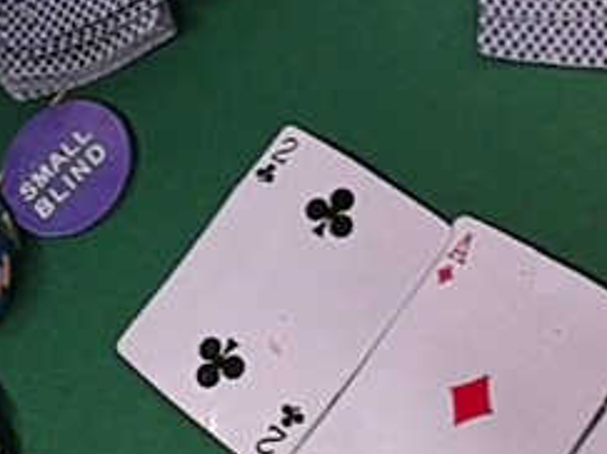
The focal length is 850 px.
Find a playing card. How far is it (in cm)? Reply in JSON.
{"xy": [313, 250], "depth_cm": 23.6}
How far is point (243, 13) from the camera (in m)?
0.276
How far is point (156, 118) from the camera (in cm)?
27.1
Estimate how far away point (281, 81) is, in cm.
26.2
